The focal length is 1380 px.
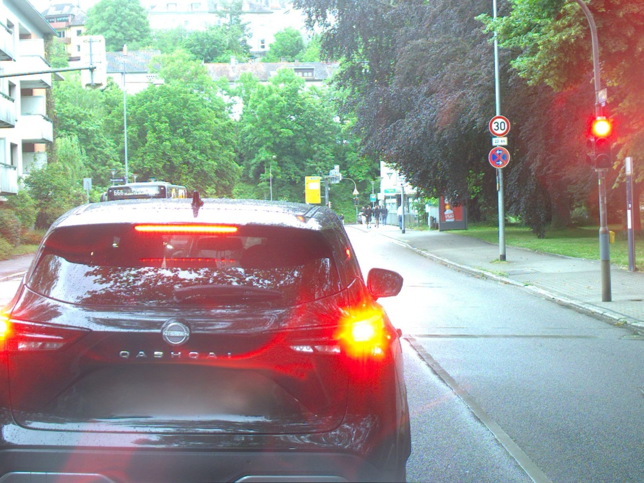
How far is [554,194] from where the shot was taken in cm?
5520

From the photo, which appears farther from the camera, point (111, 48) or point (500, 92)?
point (500, 92)

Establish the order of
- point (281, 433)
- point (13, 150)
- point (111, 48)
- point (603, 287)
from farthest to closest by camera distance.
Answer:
point (13, 150)
point (111, 48)
point (603, 287)
point (281, 433)

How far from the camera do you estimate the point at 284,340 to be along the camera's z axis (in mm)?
5206

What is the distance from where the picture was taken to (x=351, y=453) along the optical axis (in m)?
5.20

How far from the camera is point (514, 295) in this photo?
2598cm

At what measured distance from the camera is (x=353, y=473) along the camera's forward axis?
5.09 metres

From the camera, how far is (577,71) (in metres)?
34.3

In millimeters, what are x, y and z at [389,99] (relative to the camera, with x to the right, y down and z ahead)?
(2867, -6006, 58717)

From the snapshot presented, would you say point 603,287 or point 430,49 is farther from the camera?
point 430,49

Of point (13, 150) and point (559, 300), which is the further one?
point (13, 150)

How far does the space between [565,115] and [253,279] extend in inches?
1995

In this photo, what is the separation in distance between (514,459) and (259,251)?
4163mm

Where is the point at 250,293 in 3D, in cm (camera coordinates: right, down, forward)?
(-26, 19, 511)

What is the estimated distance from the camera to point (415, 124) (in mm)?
56319

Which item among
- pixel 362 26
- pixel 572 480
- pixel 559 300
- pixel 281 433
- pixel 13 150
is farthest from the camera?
pixel 362 26

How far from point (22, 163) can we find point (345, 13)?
17.3m

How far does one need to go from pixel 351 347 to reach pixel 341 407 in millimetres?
228

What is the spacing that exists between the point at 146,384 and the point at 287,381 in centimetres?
56

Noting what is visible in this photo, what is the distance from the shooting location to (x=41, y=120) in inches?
2571

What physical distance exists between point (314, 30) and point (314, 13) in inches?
45.0

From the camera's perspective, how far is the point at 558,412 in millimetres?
11106

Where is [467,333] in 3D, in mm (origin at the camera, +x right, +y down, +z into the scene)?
(1935, 1214, 18322)
